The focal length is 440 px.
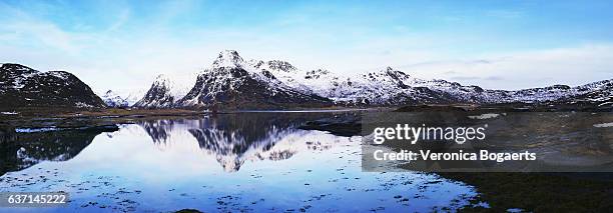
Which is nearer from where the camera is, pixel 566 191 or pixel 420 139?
pixel 566 191

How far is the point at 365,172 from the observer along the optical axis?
126 feet

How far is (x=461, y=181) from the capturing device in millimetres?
32656

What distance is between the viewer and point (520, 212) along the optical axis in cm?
2327

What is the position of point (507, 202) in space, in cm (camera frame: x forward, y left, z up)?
(2552, -1164, -557)

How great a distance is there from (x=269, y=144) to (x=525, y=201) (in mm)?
46928

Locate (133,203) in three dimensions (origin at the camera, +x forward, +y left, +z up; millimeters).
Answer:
(28312, 11109, -6247)

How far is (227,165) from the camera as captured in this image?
4666 centimetres

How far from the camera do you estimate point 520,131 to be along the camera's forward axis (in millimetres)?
58062

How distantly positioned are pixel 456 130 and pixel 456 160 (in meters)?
23.6

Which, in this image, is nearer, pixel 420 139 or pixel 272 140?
pixel 420 139

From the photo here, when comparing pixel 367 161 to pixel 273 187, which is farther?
pixel 367 161

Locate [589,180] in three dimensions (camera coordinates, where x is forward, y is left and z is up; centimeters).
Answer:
(2895, -1860, -487)

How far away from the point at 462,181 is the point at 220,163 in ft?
86.5

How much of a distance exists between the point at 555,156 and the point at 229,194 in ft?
89.5

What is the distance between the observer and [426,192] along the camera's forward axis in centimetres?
2970

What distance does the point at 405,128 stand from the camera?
252ft

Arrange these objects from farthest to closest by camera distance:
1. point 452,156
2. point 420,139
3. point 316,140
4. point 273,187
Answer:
1. point 316,140
2. point 420,139
3. point 452,156
4. point 273,187

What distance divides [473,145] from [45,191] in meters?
41.8

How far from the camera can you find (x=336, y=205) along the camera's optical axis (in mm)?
27078

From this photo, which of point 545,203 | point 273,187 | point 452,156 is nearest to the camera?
point 545,203

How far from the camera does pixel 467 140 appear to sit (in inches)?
2136

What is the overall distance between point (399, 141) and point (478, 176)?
27.8 m
